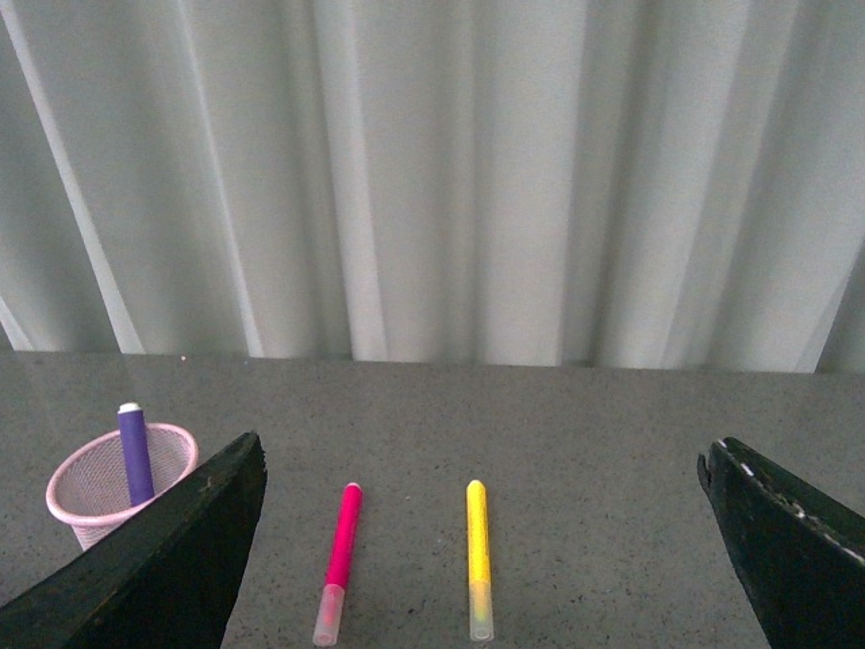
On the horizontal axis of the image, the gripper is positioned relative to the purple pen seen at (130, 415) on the right.
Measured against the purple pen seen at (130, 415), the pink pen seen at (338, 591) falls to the right in the image.
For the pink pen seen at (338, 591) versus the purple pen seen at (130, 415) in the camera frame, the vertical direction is down.
